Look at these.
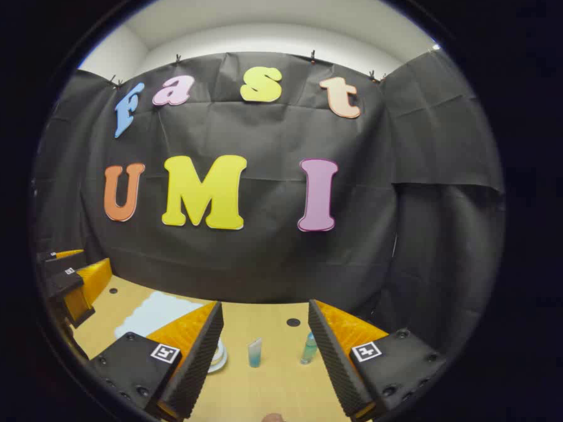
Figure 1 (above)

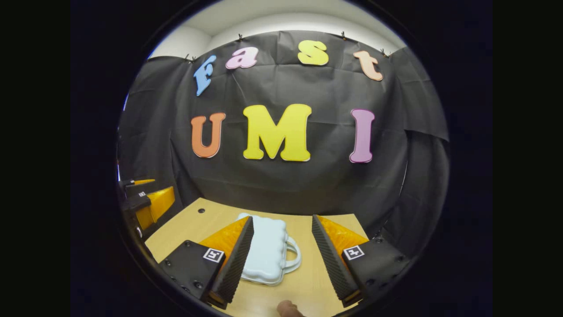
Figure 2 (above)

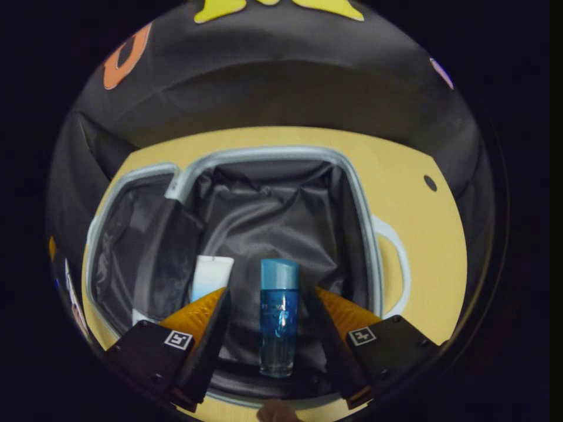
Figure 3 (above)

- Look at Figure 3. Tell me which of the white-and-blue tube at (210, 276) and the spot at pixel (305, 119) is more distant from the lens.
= spot at pixel (305, 119)
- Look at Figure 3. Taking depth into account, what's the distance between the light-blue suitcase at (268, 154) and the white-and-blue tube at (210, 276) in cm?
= 19.4
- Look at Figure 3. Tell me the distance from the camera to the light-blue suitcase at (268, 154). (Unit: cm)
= 20.7
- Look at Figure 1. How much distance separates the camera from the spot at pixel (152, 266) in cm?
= 62.2
